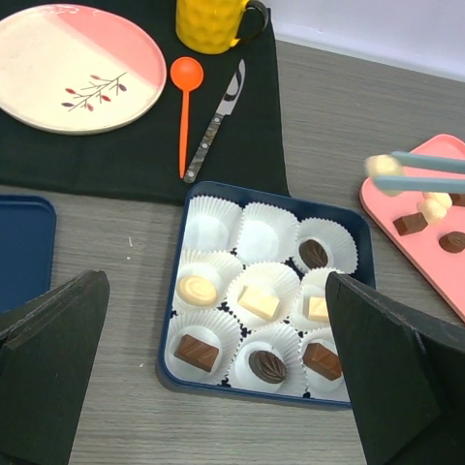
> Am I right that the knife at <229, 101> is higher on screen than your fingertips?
Yes
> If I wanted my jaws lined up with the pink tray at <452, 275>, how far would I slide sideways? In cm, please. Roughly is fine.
Right 27 centimeters
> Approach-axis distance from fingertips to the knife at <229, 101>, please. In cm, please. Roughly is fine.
35 centimeters
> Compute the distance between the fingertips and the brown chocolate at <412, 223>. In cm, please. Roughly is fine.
37 centimeters
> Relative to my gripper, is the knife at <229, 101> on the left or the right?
Right
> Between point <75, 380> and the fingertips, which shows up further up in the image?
The fingertips
